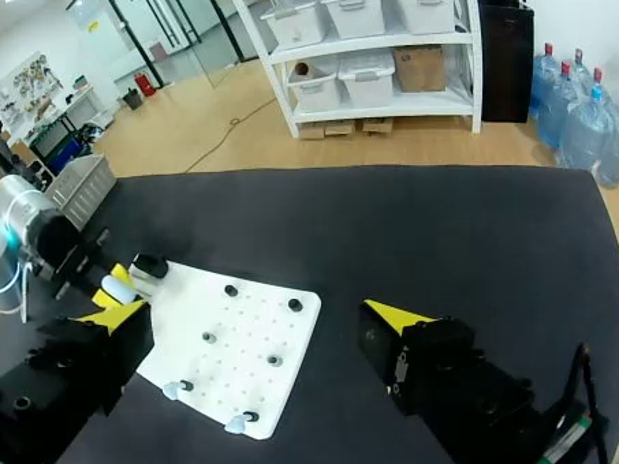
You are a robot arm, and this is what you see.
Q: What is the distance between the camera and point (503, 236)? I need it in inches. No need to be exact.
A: The camera is 11 in from point (503, 236).
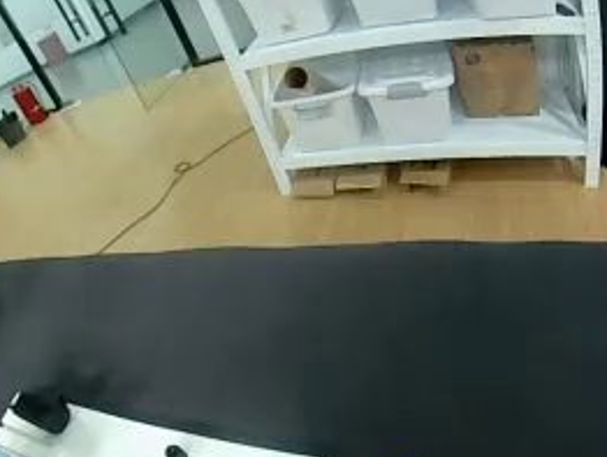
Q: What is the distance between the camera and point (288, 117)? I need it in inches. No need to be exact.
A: The camera is 66 in from point (288, 117).
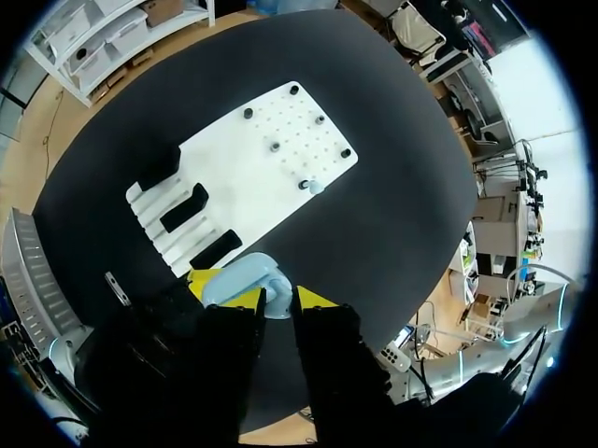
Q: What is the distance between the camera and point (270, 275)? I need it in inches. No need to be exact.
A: The camera is 4 in from point (270, 275).
